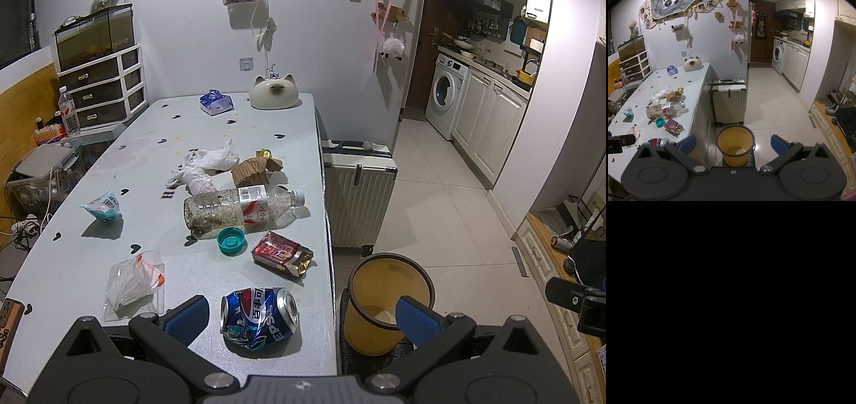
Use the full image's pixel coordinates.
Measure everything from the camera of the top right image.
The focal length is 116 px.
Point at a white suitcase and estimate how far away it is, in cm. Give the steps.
Pixel: (729, 101)
Edges: (713, 101), (746, 101)
Span in the image = 746 - 713 = 33 px
Real span ≈ 34.6 cm
Depth = focal length × real span / span in the image = 116 × 34.6 / 33 = 121.6 cm
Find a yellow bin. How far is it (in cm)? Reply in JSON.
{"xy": [736, 146], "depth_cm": 92.3}
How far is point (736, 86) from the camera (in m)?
1.140
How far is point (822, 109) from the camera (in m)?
1.280
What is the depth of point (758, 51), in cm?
295.0
